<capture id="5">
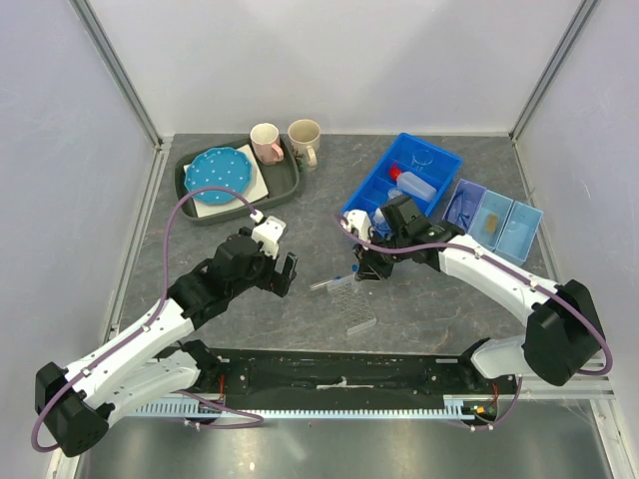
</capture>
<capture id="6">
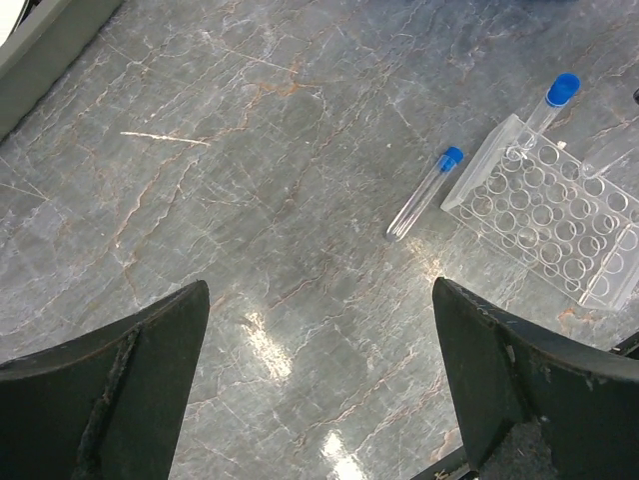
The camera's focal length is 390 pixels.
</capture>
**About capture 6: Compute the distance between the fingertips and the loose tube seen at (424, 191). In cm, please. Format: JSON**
{"estimate_cm": 17.3}

